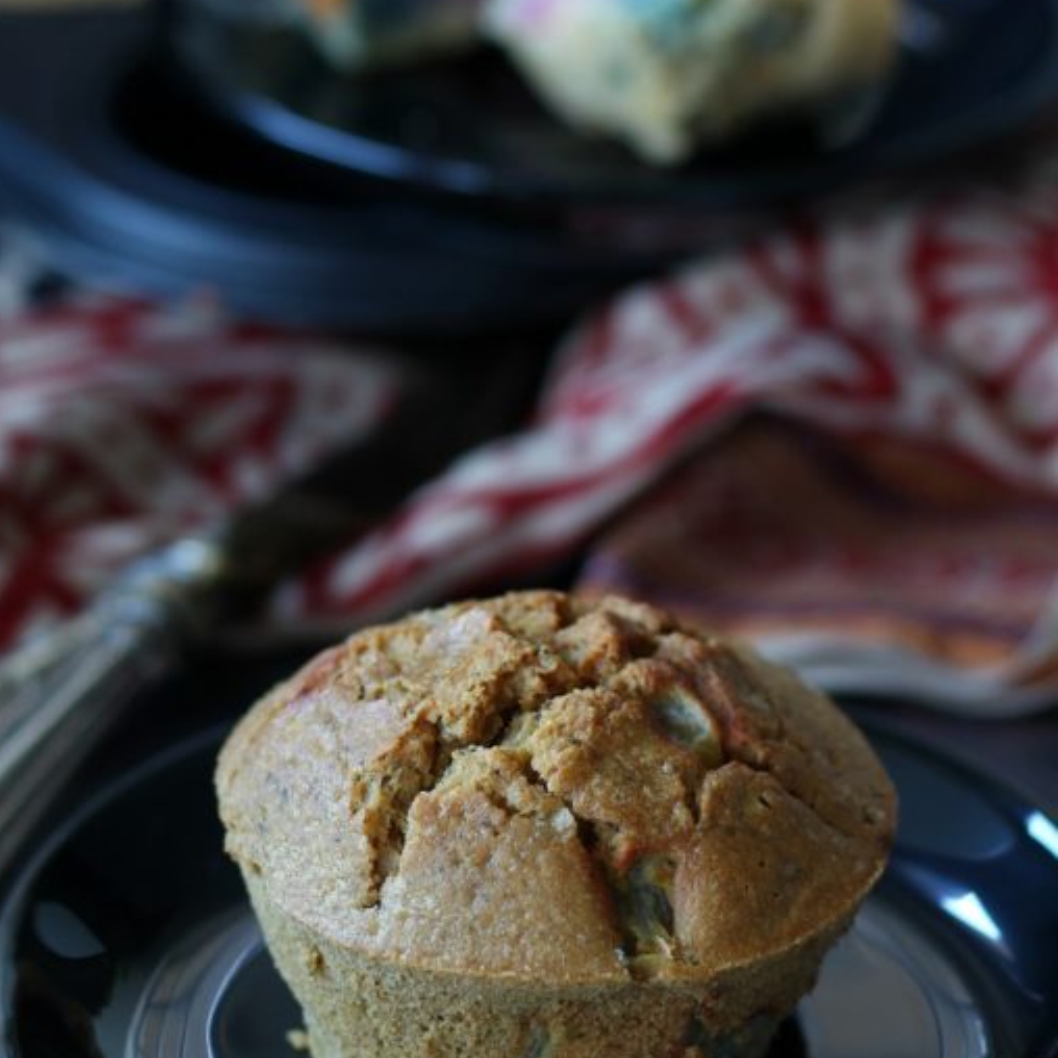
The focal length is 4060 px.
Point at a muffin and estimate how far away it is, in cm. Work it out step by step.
Position in the image: (550, 873)
Opposite edges: (244, 879), (884, 859)
Apparent span = √((884 - 244)² + (879 - 859)²) = 640 px
Actual span ≈ 6.8 cm
Depth = focal length · actual span / apparent span = 4060 · 6.8 / 640 = 43.1 cm
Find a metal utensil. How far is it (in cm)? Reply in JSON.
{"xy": [38, 750], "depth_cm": 50.5}
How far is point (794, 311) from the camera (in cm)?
60.3
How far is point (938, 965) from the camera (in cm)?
45.7
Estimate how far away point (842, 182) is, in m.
0.607
